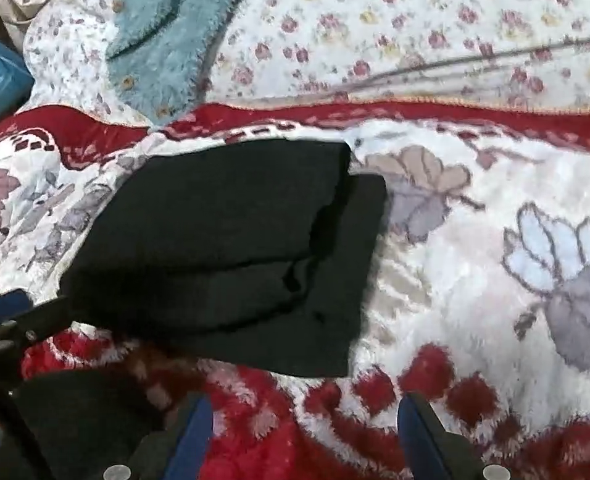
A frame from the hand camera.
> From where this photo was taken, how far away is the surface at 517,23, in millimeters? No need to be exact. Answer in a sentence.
That's 395 millimetres.
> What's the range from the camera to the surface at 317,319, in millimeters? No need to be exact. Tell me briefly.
Maybe 195 millimetres.
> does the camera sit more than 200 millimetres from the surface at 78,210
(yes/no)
yes
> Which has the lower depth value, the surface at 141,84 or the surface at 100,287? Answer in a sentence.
The closer one is the surface at 100,287.
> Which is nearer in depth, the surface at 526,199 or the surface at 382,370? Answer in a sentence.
The surface at 382,370 is the nearer one.
